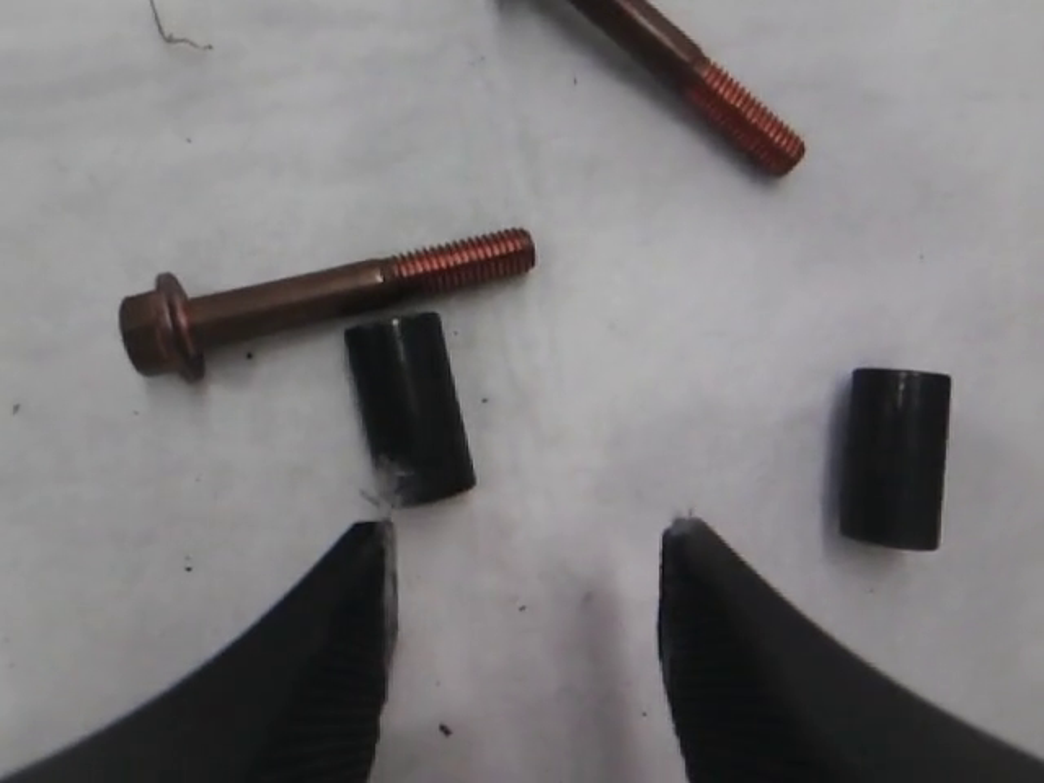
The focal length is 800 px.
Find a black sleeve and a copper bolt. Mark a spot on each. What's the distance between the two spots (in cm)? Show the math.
Black sleeve: at (410, 410), depth ≈ 14.5 cm
Copper bolt: at (312, 300), depth ≈ 14.9 cm
Offset in the image plane ≈ 2.8 cm
Depth offset = 14.9 - 14.5 = 0.4 cm
Distance = sqrt(offset in the image plane^2 + depth offset^2) = sqrt(2.8^2 + 0.4^2) = 2.8 cm
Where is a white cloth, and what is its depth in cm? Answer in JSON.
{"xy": [539, 214], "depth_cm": 16.4}
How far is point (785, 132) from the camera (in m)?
0.163
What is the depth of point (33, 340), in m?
0.152
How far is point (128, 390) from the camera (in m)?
0.154
